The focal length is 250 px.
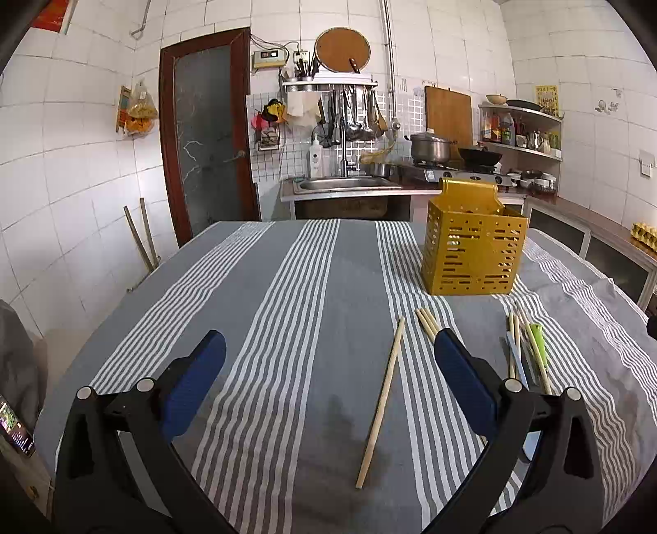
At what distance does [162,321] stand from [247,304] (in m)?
0.13

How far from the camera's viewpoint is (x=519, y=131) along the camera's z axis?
4.559ft

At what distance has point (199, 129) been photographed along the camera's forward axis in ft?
4.43

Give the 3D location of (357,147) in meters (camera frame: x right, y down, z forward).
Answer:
(0.187, -0.739, 1.516)

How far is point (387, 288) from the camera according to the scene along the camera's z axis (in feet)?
1.24

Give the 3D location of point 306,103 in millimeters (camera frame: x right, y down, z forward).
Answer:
(-124, -914, 1257)

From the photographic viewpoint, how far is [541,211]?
1.14m

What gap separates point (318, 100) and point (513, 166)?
180.6 centimetres

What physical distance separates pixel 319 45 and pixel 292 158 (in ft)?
2.71

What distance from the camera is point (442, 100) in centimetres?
145.5

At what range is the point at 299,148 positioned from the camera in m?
1.51

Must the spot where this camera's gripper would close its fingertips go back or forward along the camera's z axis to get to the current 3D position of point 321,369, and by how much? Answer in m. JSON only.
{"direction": "forward", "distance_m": 0.115}

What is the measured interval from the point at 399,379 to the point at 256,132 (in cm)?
157.5

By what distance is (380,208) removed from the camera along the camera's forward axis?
4.113ft

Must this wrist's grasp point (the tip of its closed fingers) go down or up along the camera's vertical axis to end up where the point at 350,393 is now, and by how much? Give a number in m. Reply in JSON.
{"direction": "down", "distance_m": 0.089}

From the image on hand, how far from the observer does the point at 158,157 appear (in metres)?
1.35

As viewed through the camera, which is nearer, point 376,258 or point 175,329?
point 175,329

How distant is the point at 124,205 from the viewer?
1.22m

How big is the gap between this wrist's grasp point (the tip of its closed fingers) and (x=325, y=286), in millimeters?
258

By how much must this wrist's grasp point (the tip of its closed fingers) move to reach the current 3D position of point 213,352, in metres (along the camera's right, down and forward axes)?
(-0.048, 0.004, -0.035)

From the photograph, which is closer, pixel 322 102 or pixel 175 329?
pixel 175 329

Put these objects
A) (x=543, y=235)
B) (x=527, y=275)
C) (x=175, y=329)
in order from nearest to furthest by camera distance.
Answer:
1. (x=175, y=329)
2. (x=527, y=275)
3. (x=543, y=235)

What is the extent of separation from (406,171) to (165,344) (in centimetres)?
147.7

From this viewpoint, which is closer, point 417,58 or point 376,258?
point 376,258

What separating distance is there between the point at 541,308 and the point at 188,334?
1.702 ft

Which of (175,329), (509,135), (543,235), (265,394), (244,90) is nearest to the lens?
(265,394)

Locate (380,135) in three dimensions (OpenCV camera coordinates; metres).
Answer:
(0.344, -0.831, 1.499)
